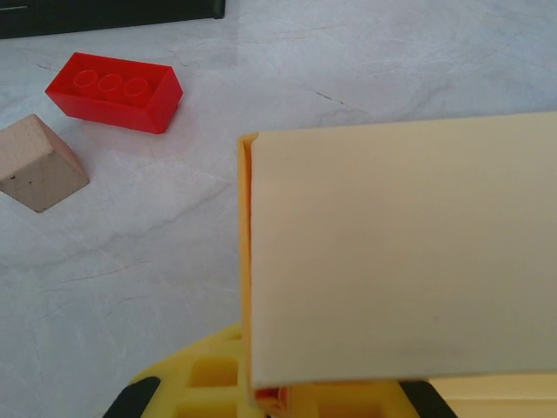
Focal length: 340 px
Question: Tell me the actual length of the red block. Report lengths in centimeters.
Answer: 6.8 cm

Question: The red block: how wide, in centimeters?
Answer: 3.6 cm

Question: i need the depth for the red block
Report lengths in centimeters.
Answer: 17.9 cm

